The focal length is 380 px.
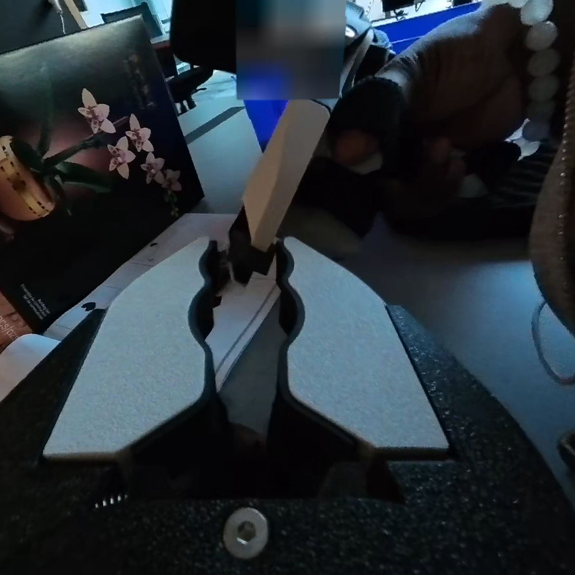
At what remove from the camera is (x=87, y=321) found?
0.087 meters

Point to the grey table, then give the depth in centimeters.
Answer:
(457, 305), 23.9 centimeters

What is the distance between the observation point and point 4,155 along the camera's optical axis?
24.9 cm

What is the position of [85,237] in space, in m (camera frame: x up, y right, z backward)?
(0.046, -0.180, -0.314)

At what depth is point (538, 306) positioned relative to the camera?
22.7 cm

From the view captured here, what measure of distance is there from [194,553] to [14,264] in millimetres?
299

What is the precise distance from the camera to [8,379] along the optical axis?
0.250 m

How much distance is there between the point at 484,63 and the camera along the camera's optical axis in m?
0.169

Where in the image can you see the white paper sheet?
[156,256]

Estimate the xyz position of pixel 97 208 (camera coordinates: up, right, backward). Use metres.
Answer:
(0.072, -0.171, -0.319)

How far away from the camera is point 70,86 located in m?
0.279

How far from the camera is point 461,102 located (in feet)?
0.578

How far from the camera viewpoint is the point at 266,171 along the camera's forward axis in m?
0.128

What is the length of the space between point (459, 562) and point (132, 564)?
4.0cm
